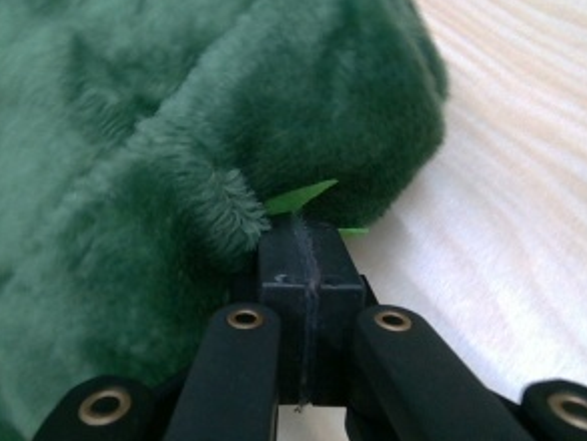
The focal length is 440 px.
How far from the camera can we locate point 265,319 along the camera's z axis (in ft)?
0.229

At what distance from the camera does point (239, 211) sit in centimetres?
9.0

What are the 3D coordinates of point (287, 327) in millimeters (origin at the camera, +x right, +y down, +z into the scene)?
(-1, 19, 77)

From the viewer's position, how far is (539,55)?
16.2 cm

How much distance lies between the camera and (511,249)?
0.135m

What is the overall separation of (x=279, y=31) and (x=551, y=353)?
4.25 inches

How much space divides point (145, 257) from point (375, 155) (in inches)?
2.06

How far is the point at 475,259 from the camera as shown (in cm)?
13.4

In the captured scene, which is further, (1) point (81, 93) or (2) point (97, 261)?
(1) point (81, 93)

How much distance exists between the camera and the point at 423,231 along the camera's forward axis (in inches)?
5.47

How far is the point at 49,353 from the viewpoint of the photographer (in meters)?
0.081

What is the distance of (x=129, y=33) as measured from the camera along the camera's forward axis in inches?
3.72

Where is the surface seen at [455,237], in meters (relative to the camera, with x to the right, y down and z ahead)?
(0.049, 0.005, 0.137)

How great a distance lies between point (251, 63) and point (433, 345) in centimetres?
5.9

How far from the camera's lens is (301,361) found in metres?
0.078

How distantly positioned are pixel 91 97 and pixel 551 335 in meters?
0.137

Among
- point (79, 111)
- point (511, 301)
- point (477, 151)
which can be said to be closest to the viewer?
point (79, 111)

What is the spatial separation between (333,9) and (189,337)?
71mm

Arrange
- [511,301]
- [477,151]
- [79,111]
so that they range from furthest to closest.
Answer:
[477,151] > [511,301] > [79,111]

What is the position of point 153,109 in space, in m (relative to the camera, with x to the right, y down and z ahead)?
(-0.029, -0.023, 0.086)

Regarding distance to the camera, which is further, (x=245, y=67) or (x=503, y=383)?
(x=503, y=383)

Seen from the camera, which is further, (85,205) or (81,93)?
(81,93)

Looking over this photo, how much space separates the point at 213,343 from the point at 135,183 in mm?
36
